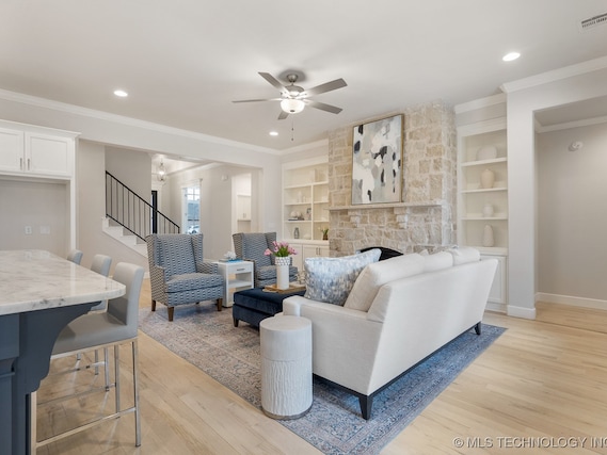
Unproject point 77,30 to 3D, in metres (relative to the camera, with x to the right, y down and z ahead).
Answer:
(-1.98, -1.73, 2.84)

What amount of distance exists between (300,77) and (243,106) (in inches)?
49.3

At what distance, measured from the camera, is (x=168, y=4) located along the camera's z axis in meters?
2.51

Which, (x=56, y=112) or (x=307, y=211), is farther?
(x=307, y=211)

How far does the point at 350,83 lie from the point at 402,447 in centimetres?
366

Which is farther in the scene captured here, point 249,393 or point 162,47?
point 162,47

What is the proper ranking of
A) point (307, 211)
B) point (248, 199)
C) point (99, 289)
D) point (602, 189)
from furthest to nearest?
point (248, 199) → point (307, 211) → point (602, 189) → point (99, 289)

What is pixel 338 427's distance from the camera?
1843 millimetres

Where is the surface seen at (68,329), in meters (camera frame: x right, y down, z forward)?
(-1.19, 0.52, 1.65)

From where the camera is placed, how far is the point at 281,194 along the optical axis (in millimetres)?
7471

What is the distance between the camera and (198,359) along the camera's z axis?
2784mm

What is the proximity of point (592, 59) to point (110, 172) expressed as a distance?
825 centimetres

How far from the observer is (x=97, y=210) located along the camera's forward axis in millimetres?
6148

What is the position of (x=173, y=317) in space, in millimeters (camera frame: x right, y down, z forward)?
(-1596, 1098, 3973)

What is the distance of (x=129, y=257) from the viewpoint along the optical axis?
662cm

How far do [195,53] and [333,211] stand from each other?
3.35 meters

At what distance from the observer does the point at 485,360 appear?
2.76 m

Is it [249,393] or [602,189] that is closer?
[249,393]

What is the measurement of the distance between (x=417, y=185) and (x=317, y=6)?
9.38ft

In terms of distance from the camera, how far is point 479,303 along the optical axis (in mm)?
3173

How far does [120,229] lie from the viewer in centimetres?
647

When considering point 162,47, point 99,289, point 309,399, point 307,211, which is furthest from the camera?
point 307,211

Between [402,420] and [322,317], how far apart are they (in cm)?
75
